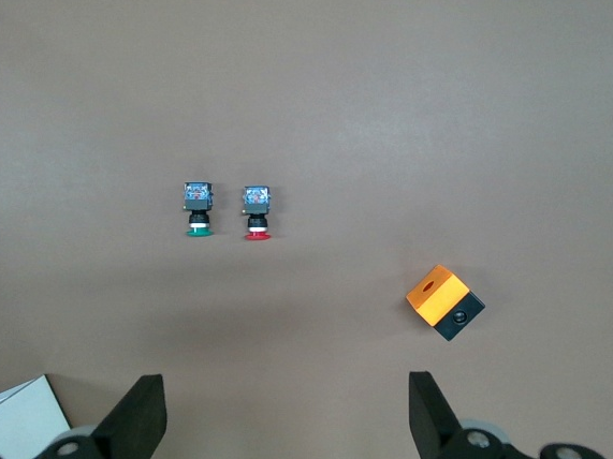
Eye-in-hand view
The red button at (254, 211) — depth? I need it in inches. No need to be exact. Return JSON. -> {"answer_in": 24}
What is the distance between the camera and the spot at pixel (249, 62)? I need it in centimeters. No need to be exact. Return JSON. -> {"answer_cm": 61}
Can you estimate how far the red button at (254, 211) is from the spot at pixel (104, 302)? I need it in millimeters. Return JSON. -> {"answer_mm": 285}
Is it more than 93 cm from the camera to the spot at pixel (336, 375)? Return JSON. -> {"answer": false}
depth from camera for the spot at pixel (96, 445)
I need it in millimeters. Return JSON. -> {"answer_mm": 111}
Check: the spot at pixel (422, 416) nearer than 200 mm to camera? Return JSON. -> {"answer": true}
